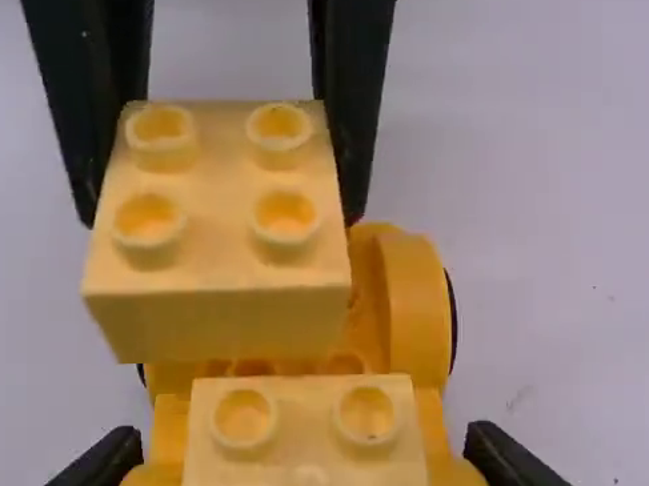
Find which of the spot at (65,204) and the spot at (136,337) lies farther from the camera.
A. the spot at (136,337)
B. the spot at (65,204)
B
Find which of the spot at (639,366) and the spot at (543,109) lies farther from the camera.
A. the spot at (543,109)
B. the spot at (639,366)
A
Find which of the spot at (608,103) and the spot at (251,229) lies farther from the camera.
A. the spot at (251,229)
B. the spot at (608,103)
B
Report the depth value at the spot at (231,239).
A. 32 millimeters
B. 65 millimeters
B
Let me check the distance from the spot at (543,109) to the spot at (608,103).
27 millimeters.
From the spot at (251,229), how far is the spot at (231,239)?
3 millimeters.
